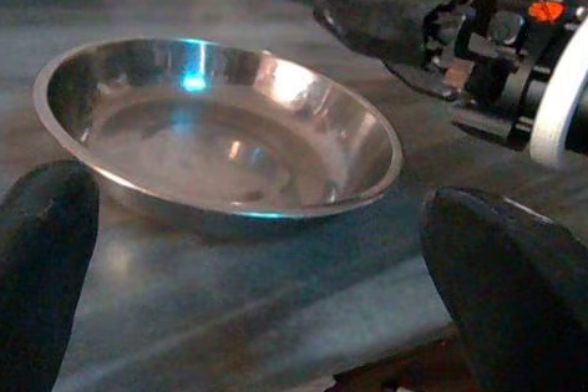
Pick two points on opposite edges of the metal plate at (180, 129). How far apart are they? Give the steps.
True size ≈ 14.2 cm
Edge pixels: (36, 108), (400, 161)
Apparent size = √((400 − 36)² + (161 − 108)²) = 368 px
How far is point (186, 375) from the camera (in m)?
0.15
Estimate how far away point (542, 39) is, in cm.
19.2
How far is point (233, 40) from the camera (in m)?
0.38
